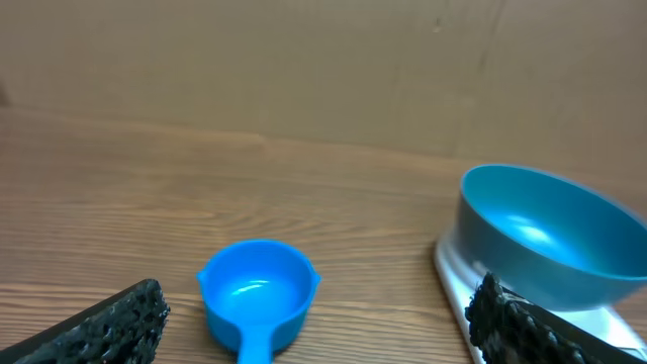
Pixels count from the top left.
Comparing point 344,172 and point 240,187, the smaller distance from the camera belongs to point 240,187.
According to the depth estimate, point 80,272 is 29 cm from the camera.
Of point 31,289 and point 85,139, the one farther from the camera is point 85,139.
